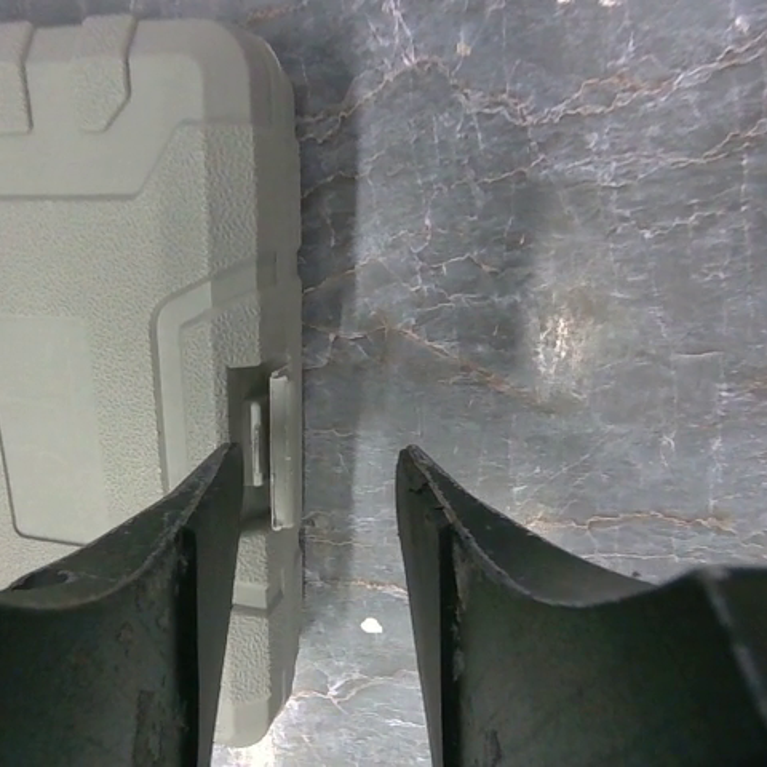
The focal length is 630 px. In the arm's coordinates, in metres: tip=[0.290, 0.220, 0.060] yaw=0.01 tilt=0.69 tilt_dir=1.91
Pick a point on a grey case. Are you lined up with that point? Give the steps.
Grey case: pixel (71, 198)
Going straight down, the gripper lands at: (357, 407)
Offset right in the image ~ -0.059 m
Offset up in the image ~ 0.061 m
Image right, in the arm's axes = (cos(yaw), sin(yaw)) = (cos(0.01), sin(0.01)) = (1.000, 0.010)
Image up, in the arm's axes = (-sin(yaw), cos(yaw)) = (-0.010, 1.000)
Move = offset right * image right + offset up * image up = -0.059 * (1.000, 0.010) + 0.061 * (-0.010, 1.000) = (-0.060, 0.060) m
Target = tip + move = (0.290, 0.220) + (-0.060, 0.060) = (0.230, 0.280) m
Length of the move = sqrt((-0.060)**2 + 0.060**2) = 0.085 m
Lined up (within 0.02 m)? 0.085 >= 0.02, so no
